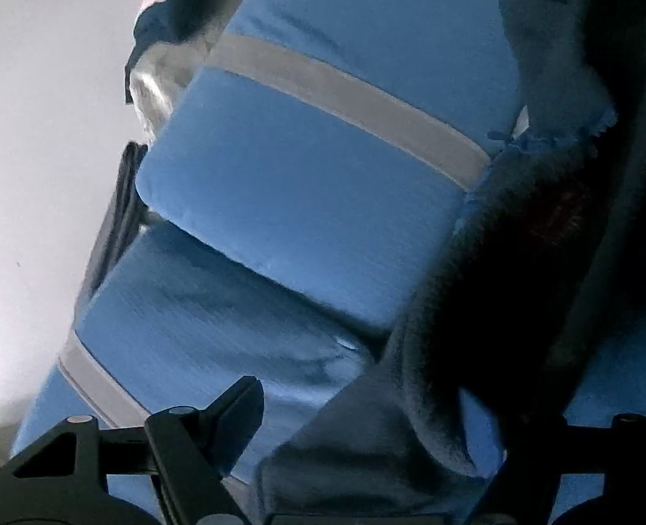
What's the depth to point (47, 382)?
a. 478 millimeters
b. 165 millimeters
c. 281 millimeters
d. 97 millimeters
a
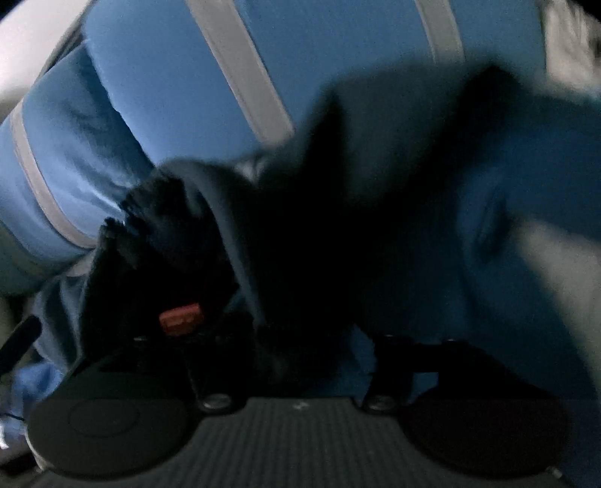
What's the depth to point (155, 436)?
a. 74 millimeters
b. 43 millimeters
b
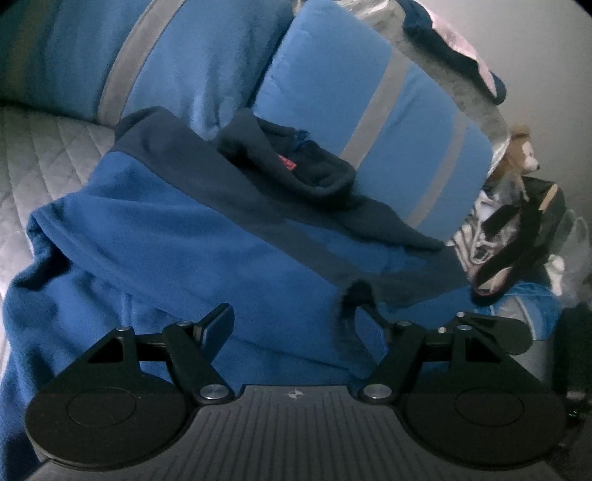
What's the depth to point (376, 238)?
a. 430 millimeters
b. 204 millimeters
a
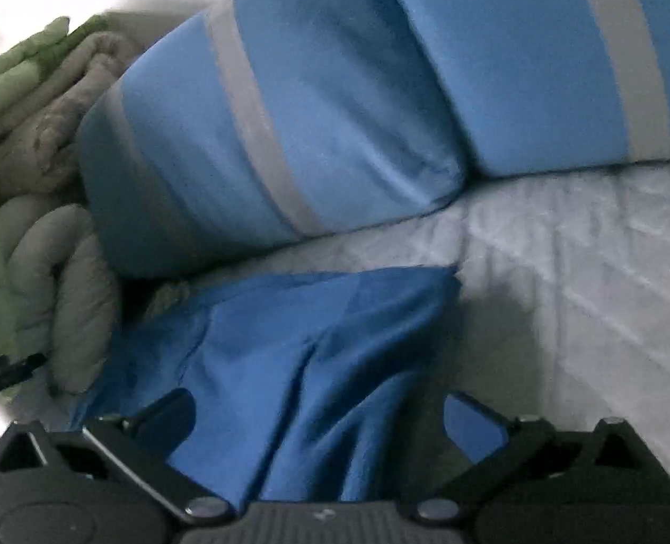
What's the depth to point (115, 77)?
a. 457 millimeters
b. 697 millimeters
b
